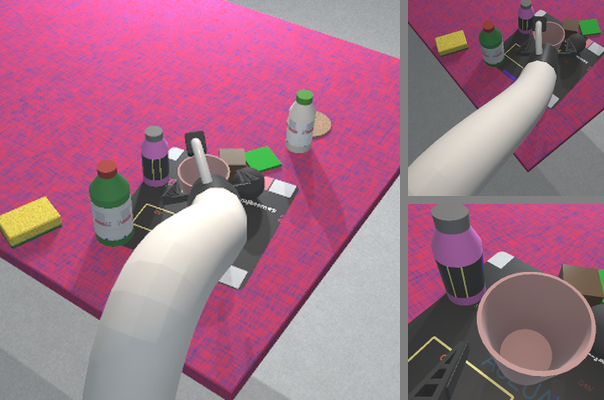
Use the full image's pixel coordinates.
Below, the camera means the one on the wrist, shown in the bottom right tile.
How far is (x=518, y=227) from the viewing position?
1.110 ft

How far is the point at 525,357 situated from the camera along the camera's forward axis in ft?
0.64

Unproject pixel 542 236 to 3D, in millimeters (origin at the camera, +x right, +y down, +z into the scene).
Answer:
(66, -119, 326)

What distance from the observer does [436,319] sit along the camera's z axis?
0.734ft

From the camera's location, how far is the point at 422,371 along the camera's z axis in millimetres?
191

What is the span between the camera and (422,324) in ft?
0.72

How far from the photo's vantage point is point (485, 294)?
0.478 ft

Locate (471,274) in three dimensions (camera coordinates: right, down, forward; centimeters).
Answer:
(-3.4, -2.9, 19.7)

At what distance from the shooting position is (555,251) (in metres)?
0.30

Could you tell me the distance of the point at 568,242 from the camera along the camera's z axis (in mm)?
319

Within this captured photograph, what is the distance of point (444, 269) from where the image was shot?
19.0 cm
